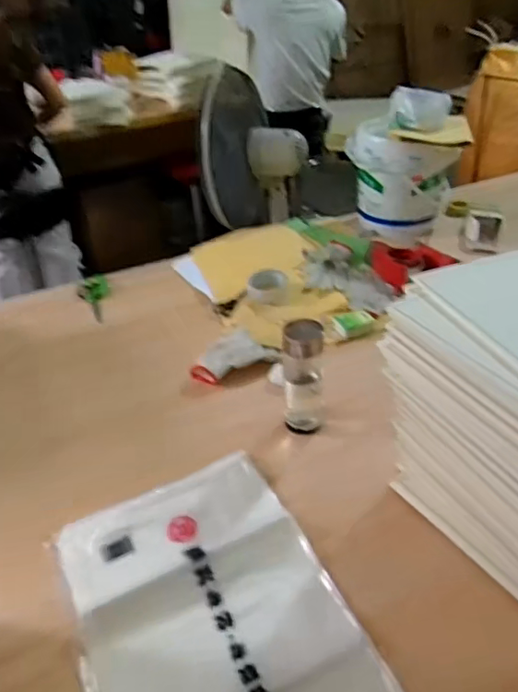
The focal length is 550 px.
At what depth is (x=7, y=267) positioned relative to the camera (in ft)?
7.625

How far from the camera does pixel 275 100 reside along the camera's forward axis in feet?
7.898

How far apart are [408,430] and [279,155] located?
966 mm

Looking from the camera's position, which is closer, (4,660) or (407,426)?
(4,660)

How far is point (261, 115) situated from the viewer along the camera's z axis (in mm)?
1578

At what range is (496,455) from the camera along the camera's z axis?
0.602 metres

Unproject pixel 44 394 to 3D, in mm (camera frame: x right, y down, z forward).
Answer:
(-453, 102, 1172)

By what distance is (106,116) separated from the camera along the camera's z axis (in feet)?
7.756

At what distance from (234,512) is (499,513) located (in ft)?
1.117

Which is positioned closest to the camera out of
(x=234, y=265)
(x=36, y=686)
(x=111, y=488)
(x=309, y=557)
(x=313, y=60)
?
(x=36, y=686)

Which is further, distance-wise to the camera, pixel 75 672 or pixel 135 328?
pixel 135 328

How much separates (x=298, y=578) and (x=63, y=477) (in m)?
0.656

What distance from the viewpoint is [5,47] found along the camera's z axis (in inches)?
74.21

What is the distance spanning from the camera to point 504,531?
25.05 inches

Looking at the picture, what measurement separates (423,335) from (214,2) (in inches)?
93.42

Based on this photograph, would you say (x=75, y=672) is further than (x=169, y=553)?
No

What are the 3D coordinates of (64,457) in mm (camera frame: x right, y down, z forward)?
(-408, 233, 1161)

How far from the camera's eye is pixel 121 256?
286.0 cm

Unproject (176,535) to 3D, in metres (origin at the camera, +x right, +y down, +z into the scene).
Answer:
(-0.112, 0.258, 0.754)

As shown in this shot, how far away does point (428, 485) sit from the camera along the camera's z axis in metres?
0.741

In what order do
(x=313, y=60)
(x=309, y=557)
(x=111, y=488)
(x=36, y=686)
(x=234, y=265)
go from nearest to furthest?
(x=36, y=686)
(x=309, y=557)
(x=111, y=488)
(x=234, y=265)
(x=313, y=60)

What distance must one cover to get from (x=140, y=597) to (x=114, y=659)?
74 mm

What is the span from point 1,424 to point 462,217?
1.218 m
